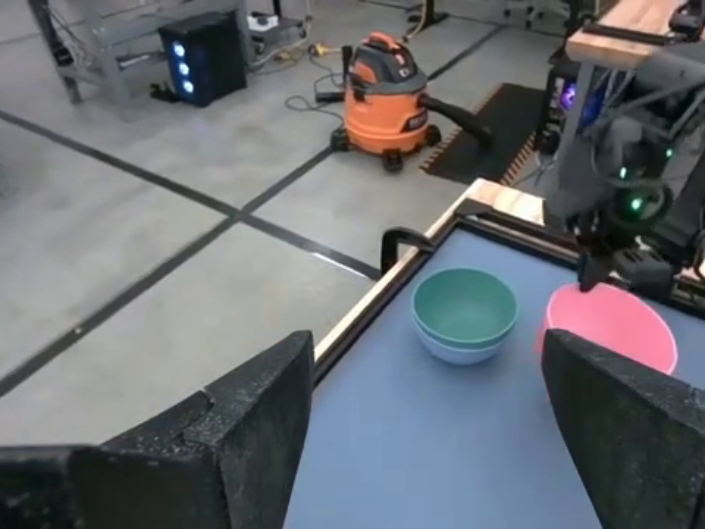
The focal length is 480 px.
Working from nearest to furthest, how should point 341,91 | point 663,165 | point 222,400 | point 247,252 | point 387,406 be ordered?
1. point 222,400
2. point 663,165
3. point 387,406
4. point 247,252
5. point 341,91

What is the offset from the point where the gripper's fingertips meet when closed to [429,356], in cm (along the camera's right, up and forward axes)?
(10.3, -12.3, 62.6)

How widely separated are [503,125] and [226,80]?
2.146 meters

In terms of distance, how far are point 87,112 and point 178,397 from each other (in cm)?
288.3

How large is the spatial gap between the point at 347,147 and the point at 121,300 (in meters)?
1.682

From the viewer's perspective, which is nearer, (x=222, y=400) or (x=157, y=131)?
(x=222, y=400)

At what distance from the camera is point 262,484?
7.4cm

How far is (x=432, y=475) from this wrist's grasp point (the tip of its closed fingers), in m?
0.552

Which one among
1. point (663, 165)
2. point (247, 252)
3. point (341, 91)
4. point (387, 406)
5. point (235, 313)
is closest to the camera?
point (663, 165)

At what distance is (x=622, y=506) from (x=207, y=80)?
13.231 feet

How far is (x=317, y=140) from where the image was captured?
3263 mm

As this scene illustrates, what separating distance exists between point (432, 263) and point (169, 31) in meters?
3.333

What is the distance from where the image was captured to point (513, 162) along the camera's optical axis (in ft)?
9.337

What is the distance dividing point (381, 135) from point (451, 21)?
315.7 cm

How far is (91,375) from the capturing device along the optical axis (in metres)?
1.854

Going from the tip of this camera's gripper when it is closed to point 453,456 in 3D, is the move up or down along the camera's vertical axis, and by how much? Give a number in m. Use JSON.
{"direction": "down", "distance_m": 0.231}

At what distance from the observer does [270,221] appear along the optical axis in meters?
2.575

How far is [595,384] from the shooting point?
3.19 inches

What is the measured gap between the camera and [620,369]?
0.080 meters

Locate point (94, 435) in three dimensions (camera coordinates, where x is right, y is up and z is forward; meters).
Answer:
(-0.868, -0.579, 1.655)

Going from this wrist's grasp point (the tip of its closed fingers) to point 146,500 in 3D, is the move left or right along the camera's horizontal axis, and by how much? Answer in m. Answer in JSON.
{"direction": "left", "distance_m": 0.037}

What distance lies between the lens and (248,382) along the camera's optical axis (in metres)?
0.078

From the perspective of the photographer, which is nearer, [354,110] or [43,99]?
[354,110]

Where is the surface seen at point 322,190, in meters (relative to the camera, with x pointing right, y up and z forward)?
(-0.168, 0.430, 2.788)

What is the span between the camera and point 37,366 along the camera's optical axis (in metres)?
1.902

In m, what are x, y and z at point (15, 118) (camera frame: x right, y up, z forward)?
(-2.474, 1.076, 3.668)

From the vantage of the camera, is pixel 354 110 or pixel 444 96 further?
pixel 444 96
